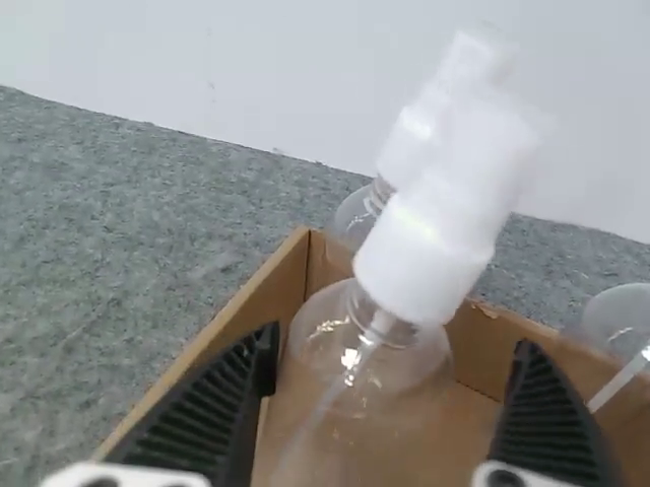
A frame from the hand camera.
From where the picture was taken, the spot at pixel (511, 279) is about 14.0 in away.
From where the picture was taken, the spot at pixel (164, 210) is about 13.9 in away.
From where the picture was taken, the spot at pixel (526, 216) is about 16.5 in away.
From where the picture was taken, the spot at pixel (187, 107) is about 16.1 in away.
From where the picture was taken, the spot at pixel (522, 261) is about 14.6 in away.
From where the picture was taken, the spot at pixel (373, 150) is about 15.8 in away.
